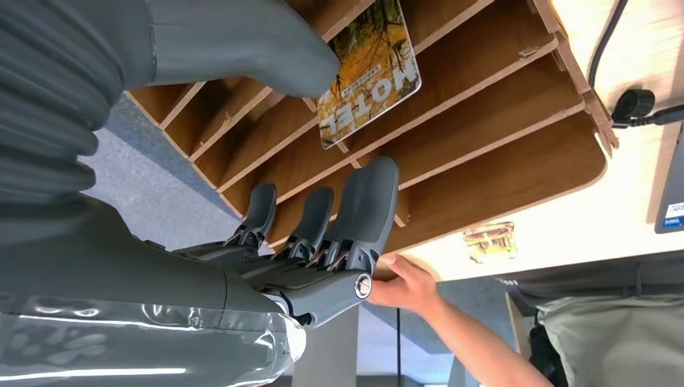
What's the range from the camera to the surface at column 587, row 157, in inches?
About 6.1 inches.
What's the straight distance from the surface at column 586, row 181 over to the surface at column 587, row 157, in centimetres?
About 1.1 centimetres.
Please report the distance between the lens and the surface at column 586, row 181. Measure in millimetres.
About 151 millimetres.
